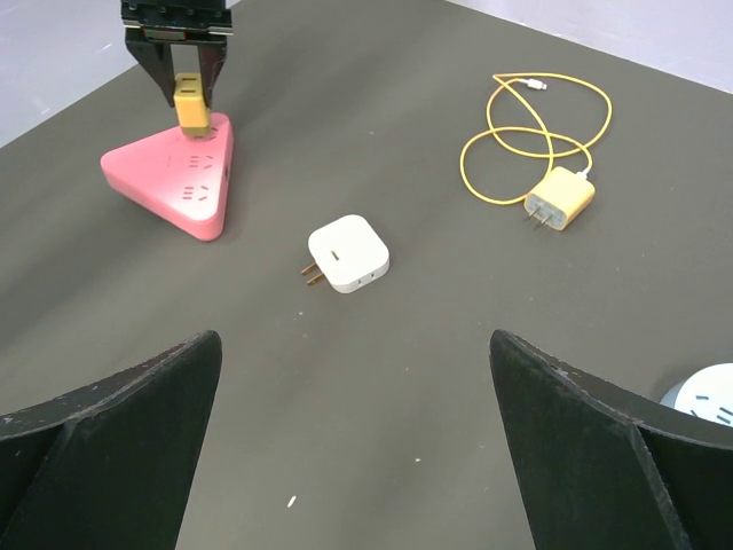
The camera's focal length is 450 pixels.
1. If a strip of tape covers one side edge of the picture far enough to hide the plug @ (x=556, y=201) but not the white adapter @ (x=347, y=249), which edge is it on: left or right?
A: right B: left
A
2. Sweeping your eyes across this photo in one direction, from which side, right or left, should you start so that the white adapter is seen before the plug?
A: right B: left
B
